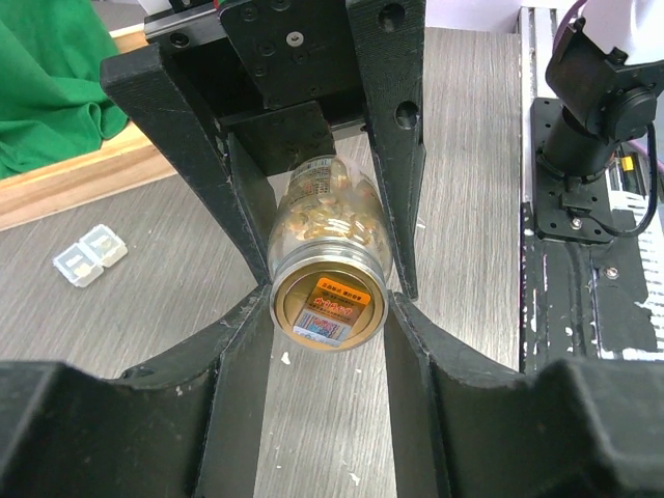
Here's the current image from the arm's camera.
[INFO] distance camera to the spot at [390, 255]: 157 mm
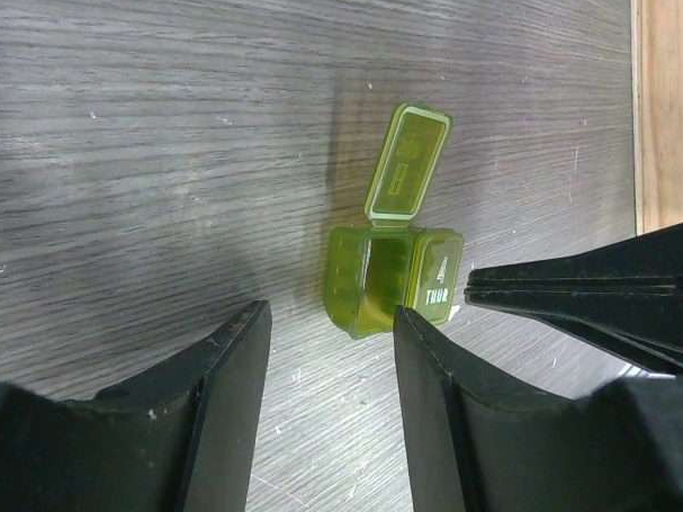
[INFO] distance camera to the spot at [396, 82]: 173 mm
